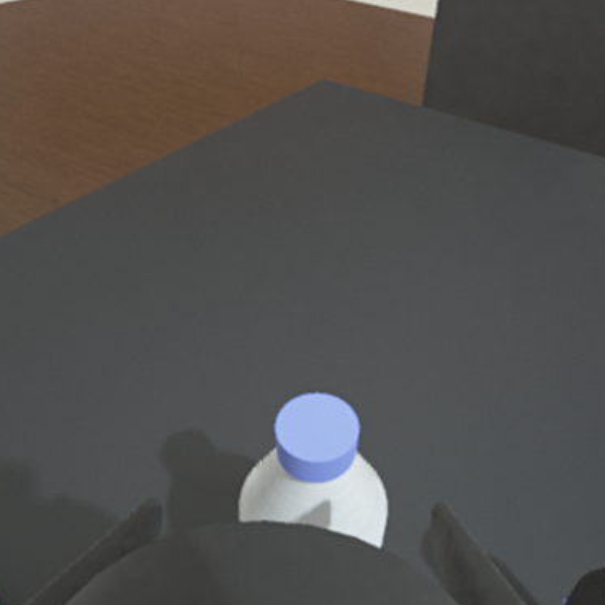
1. What's the camera's distance to pixel (169, 368)? Give it in centimeters.
about 45.7 cm
2. Judging from the image, how far is pixel (475, 5) from pixel (56, 224)? Give it in centimeters.
about 167.1 cm
3. How far into the scene is pixel (475, 5), counting from the camera? Give it in centimeters.
about 178.5 cm
4. More than 99 cm between the camera and pixel (417, 201)?
no
5. How far is pixel (141, 331) from where the picture was taken? Give it in centimeters.
about 48.8 cm
